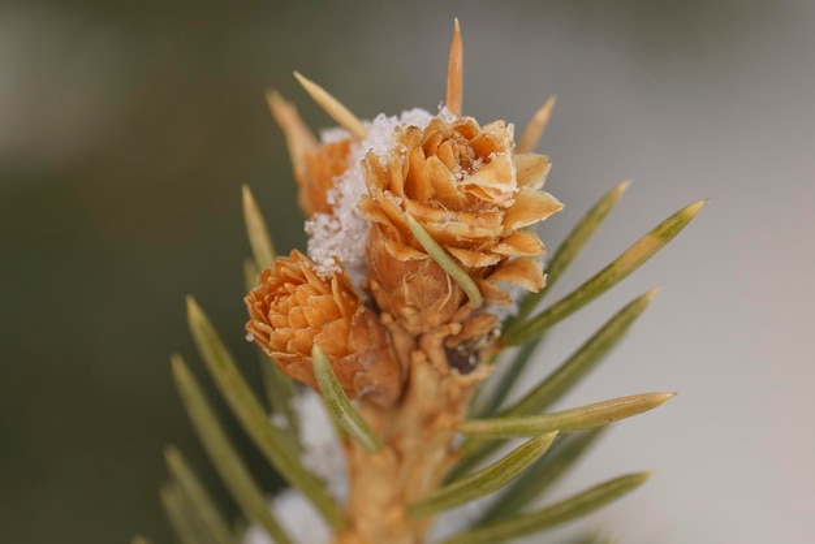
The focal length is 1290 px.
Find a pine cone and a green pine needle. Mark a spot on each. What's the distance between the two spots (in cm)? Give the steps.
Pine cone: pixel (456, 211), depth ≈ 6.2 cm
Green pine needle: pixel (258, 417), depth ≈ 7.6 cm
Gap in the image plane ≈ 1.6 cm
Depth gap = 7.6 − 6.2 = 1.4 cm
Total distance = √(gap in the image plane² + depth gap²) = √(1.6² + 1.4²) = 2.1 cm
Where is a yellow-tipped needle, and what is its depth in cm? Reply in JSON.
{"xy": [455, 72], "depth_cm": 6.6}
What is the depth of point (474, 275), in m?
0.06
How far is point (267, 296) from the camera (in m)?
0.07
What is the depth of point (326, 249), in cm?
6.7
